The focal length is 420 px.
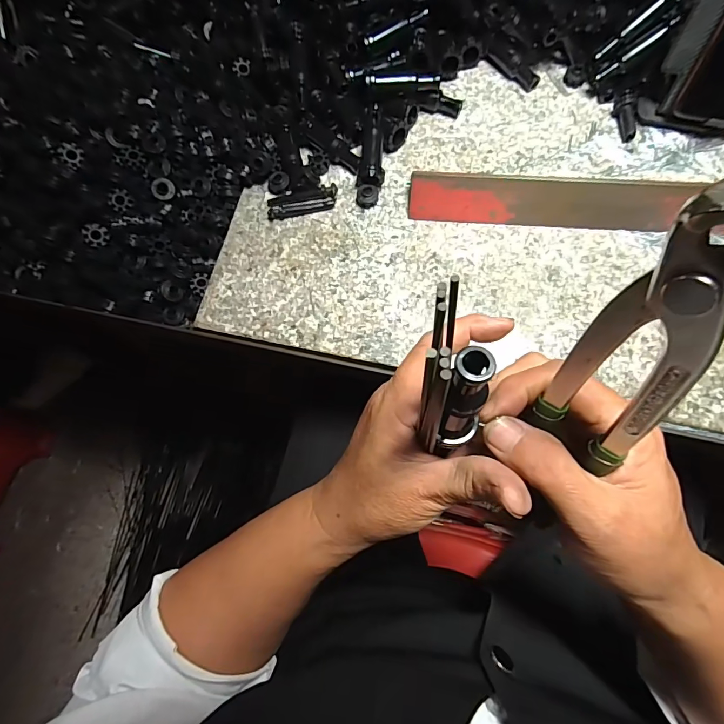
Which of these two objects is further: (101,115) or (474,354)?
(101,115)

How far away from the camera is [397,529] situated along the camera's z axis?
0.679 ft

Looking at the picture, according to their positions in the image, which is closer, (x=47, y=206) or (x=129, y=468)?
(x=47, y=206)

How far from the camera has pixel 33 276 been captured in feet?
1.257

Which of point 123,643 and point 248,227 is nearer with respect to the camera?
point 123,643

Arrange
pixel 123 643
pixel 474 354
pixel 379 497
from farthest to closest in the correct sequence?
1. pixel 123 643
2. pixel 379 497
3. pixel 474 354

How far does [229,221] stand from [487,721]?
385 mm

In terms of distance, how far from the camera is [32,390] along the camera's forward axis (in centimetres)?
104.7

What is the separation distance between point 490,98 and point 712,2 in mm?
162

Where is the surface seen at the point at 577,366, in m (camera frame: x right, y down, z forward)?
(0.081, 0.002, 0.157)

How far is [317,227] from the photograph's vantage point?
364mm

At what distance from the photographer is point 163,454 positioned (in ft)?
3.736

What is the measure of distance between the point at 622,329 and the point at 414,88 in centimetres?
32.9

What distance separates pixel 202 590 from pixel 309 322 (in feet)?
0.643

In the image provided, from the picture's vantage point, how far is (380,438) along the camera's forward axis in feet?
0.659

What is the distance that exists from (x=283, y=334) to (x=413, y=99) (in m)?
0.243

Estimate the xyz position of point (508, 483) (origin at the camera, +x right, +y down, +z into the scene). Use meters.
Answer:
(0.058, 0.048, 0.166)

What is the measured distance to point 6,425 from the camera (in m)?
1.047

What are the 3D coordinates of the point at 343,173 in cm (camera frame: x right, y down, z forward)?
(-1.7, -17.1, 38.0)

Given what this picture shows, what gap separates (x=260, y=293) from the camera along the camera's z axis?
0.349 metres

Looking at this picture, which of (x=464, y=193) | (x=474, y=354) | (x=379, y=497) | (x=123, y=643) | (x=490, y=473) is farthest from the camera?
(x=464, y=193)

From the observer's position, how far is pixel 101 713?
0.709 ft

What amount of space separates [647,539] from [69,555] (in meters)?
1.407
